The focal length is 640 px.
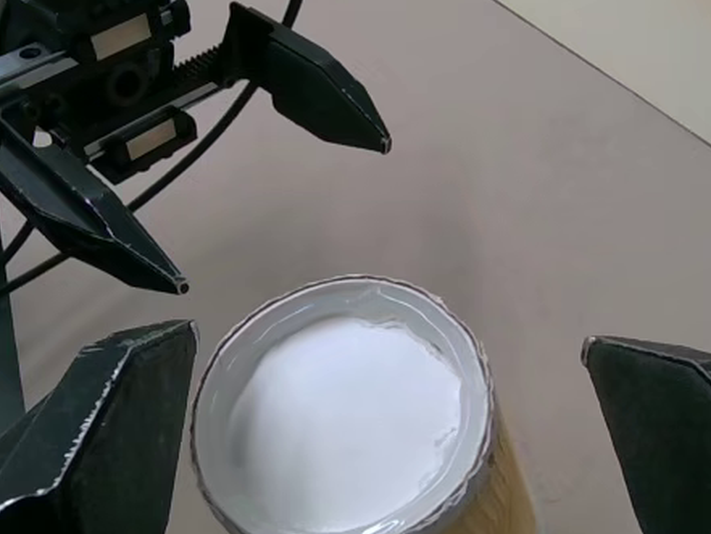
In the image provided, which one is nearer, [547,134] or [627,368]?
[627,368]

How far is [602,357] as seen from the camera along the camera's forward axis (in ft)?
0.307

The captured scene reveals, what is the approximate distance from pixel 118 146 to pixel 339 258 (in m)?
0.157

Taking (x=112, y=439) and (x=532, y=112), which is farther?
(x=532, y=112)

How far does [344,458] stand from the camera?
11.3 cm

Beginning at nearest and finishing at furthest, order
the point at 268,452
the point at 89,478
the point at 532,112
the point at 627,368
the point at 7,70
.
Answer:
the point at 89,478
the point at 627,368
the point at 268,452
the point at 7,70
the point at 532,112

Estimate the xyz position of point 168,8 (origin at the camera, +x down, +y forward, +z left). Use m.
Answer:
(-0.080, 0.200, 0.058)

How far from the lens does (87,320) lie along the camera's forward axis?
0.350 meters

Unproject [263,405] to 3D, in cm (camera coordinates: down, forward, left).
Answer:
(2.7, 12.5, 1.8)

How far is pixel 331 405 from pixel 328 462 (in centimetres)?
1.2

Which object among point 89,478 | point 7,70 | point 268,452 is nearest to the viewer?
point 89,478

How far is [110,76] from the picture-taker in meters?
0.195

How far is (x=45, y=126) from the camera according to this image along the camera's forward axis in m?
0.193

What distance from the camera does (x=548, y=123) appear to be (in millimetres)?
383

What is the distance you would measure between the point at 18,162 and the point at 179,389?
11.0cm

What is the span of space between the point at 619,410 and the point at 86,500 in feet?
0.231

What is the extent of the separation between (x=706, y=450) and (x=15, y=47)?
0.679ft

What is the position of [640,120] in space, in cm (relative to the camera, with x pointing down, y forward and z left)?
(-8.3, 36.9, -16.3)

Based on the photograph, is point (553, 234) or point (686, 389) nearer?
point (686, 389)

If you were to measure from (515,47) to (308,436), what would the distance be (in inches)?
15.23

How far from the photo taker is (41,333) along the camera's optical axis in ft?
1.149

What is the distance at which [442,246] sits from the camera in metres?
0.339

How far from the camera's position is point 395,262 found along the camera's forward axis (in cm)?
33.7
